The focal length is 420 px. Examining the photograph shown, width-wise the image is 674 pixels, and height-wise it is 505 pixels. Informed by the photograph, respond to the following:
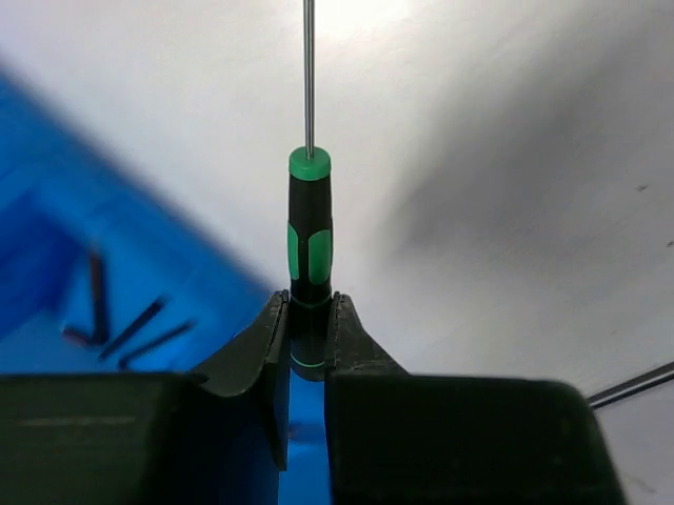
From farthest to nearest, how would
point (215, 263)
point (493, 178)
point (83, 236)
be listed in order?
point (215, 263), point (83, 236), point (493, 178)

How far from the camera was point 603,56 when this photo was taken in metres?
0.16

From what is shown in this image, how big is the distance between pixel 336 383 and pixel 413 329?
0.24 meters

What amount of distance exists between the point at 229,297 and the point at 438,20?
0.19 m

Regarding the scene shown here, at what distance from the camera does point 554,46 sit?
0.16 metres

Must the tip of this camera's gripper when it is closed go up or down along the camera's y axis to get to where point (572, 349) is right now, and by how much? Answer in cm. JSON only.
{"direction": "down", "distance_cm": 3.9}

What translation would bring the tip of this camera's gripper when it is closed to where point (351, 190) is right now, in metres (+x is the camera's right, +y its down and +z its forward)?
(0.017, -0.053, 0.077)

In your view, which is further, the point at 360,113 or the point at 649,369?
the point at 649,369

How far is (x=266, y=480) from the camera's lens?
0.240ft

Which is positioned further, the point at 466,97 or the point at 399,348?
the point at 399,348

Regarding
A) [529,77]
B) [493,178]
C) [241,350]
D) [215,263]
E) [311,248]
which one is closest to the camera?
[241,350]

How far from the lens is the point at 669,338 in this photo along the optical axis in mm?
222

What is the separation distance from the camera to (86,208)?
24.2cm

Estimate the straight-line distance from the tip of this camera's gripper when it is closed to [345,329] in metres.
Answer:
0.04

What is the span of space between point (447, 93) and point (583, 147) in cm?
6.5

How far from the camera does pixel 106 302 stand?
350 mm

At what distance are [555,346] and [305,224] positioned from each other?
0.682ft

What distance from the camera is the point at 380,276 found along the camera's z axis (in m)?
0.25

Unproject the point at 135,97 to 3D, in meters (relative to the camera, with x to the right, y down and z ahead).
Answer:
(-0.110, -0.090, 0.232)

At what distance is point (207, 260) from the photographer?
0.900 ft

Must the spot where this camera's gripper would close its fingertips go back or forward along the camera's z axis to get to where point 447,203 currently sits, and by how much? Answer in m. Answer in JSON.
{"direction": "forward", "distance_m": 0.066}

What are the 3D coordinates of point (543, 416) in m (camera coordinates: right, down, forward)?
(0.017, 0.012, 0.032)

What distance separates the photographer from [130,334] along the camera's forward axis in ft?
1.20

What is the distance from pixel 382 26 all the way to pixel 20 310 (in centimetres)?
37.4

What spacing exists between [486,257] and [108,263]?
27.3 cm

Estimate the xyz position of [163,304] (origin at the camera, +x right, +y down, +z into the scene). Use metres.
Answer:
(-0.131, 0.038, 0.326)

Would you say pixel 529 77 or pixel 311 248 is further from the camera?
pixel 529 77
